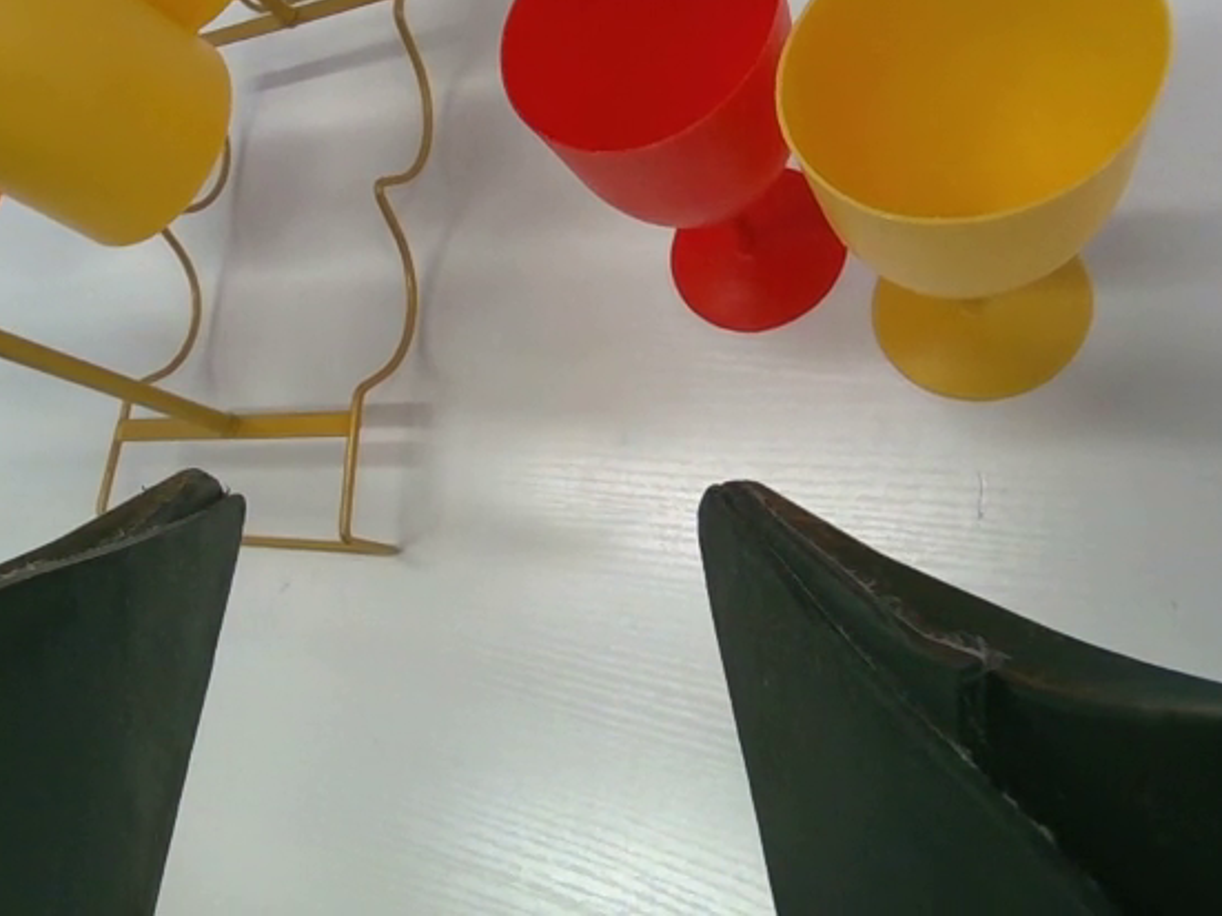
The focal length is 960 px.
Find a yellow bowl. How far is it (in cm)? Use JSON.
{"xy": [976, 52], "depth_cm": 26.0}
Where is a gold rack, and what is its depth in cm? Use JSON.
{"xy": [180, 418], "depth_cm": 43.6}
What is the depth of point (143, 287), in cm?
59.6
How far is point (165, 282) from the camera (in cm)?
58.7
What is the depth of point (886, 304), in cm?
37.5
